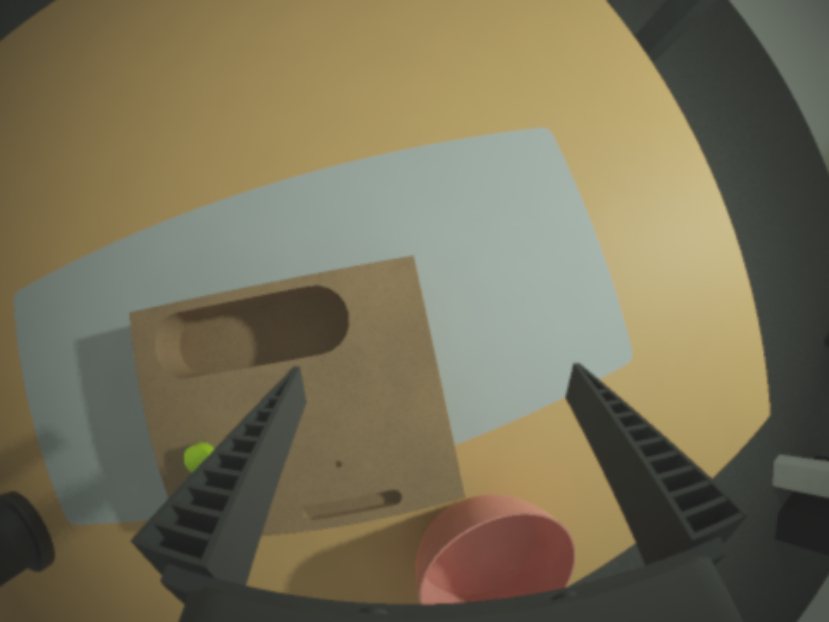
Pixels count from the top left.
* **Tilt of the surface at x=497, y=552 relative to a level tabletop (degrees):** 0
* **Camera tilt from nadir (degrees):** 10
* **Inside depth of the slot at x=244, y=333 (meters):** 0.04
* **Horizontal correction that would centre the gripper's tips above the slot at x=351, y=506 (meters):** 0.09
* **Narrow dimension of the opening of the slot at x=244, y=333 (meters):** 0.04
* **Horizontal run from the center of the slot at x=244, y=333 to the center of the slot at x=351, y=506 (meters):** 0.12
